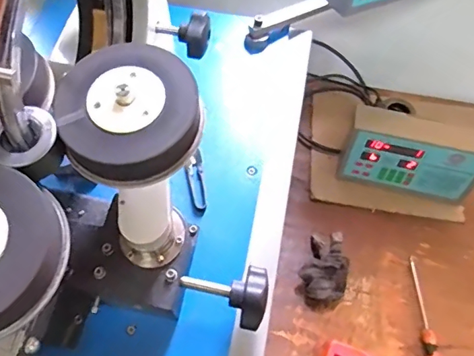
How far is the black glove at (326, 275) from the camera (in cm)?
75.0
